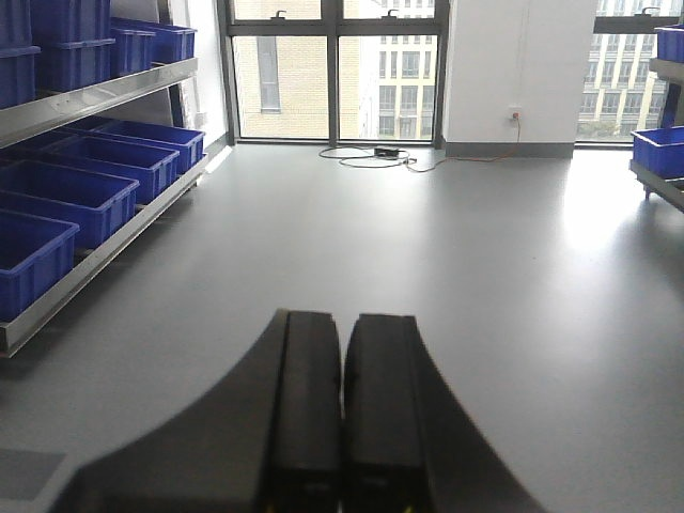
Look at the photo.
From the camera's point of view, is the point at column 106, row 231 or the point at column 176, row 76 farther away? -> the point at column 176, row 76
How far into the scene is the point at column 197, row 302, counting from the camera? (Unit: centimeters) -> roughly 194 cm
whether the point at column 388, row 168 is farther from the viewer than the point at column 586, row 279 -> yes
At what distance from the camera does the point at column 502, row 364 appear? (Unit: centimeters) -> roughly 158 cm
